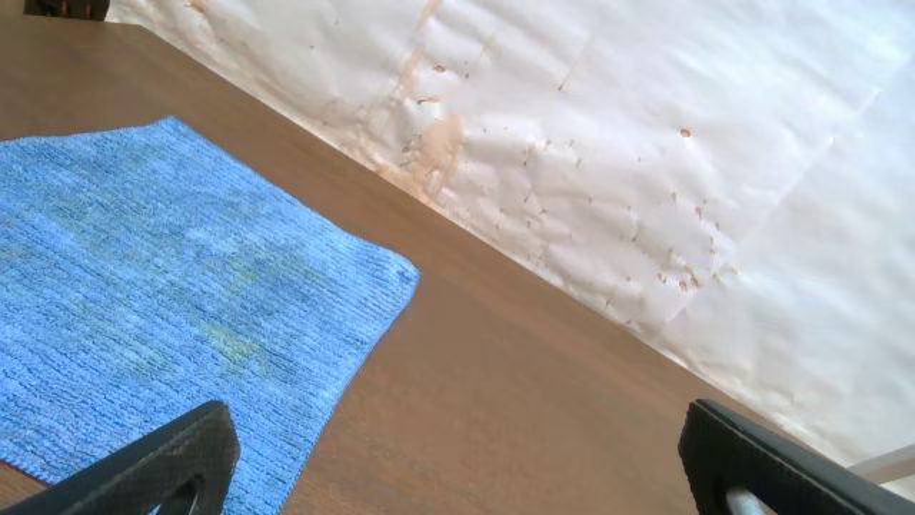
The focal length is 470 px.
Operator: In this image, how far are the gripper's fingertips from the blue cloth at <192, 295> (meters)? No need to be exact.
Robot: About 0.28 meters.
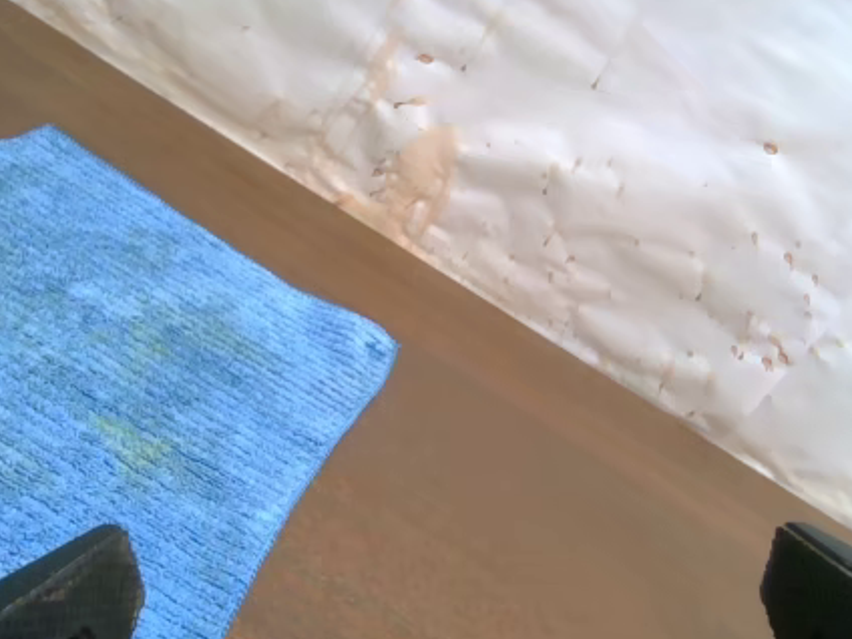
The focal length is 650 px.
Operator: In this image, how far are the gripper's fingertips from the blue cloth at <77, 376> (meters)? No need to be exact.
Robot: About 0.28 meters.
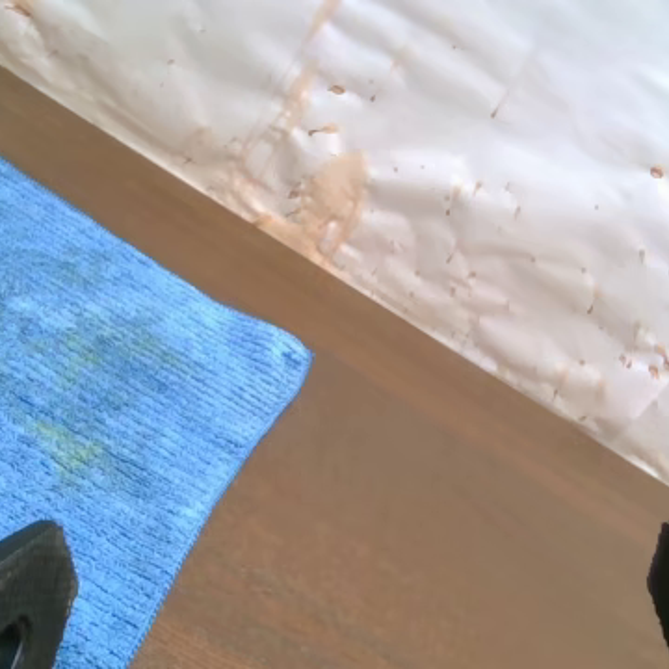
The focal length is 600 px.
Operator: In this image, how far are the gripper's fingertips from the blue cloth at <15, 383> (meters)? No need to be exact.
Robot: About 0.28 meters.
